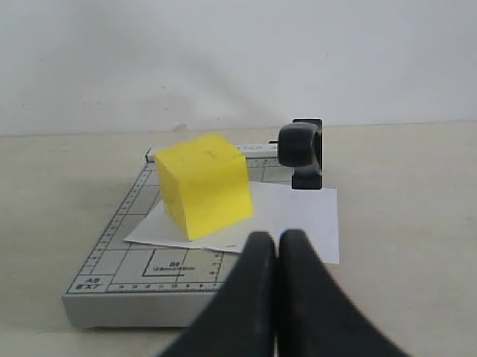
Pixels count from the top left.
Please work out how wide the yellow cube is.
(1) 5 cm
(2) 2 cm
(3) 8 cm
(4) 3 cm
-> (3) 8 cm
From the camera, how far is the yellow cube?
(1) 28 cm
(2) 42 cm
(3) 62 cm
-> (2) 42 cm
